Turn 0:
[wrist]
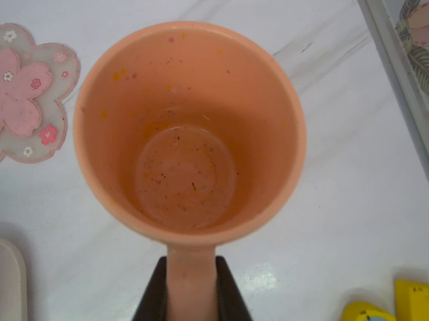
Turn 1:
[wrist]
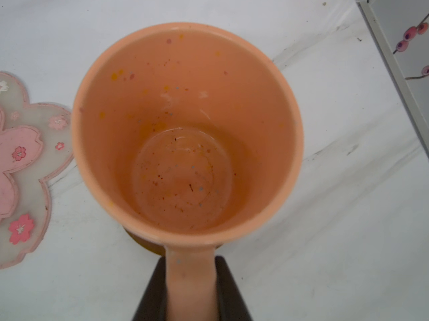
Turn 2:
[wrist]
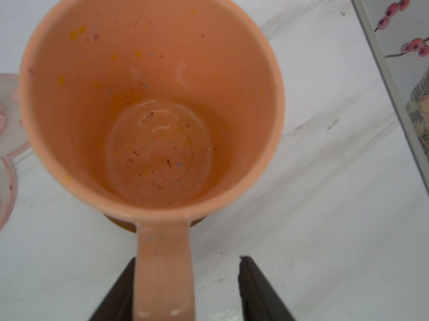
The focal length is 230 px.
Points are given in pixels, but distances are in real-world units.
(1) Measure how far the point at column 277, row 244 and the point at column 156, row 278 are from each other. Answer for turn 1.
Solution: 12.3 cm
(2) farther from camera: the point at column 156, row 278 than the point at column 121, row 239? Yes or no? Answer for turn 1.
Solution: no
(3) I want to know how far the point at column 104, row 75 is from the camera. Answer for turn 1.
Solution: About 8.3 cm.
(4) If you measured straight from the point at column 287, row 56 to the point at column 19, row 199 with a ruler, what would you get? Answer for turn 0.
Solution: I'd say 29.3 cm.
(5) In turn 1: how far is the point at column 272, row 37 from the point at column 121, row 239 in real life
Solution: They're about 23.7 cm apart.
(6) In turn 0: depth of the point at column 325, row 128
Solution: 23.0 cm, roughly.
